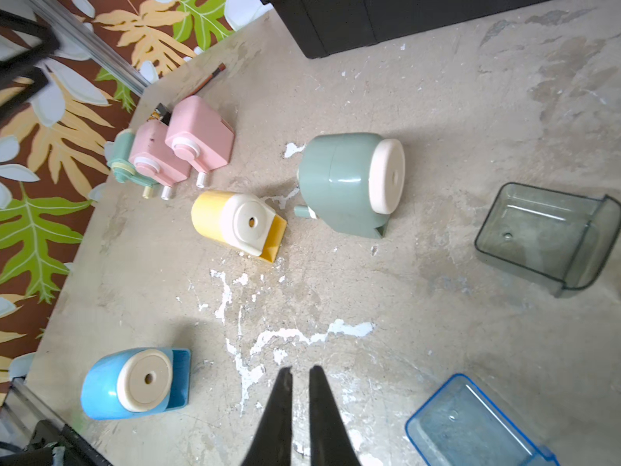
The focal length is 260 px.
<question>Camera-wise, the spot at (109, 47) or the spot at (362, 351), which is closer? Reply in plain English.</question>
<answer>The spot at (362, 351) is closer.</answer>
<question>Camera-wise, the spot at (50, 338) or the spot at (582, 257), which is closer? Reply in plain English.</question>
<answer>The spot at (582, 257) is closer.</answer>
<question>Camera-wise, the spot at (27, 195) or the spot at (351, 345), which is closer? Reply in plain English.</question>
<answer>The spot at (351, 345) is closer.</answer>
<question>distance from camera to the spot at (59, 300)? Reply in plain English.</question>
<answer>About 53.1 cm.</answer>
<question>distance the spot at (109, 47) and the spot at (59, 300)
Reply in plain English.</question>
<answer>Approximately 60.4 cm.</answer>
<question>If you stretched a string from the spot at (27, 195) straight to the spot at (50, 338), how long would it be? Reply in plain English.</question>
<answer>The distance is about 29.2 cm.</answer>
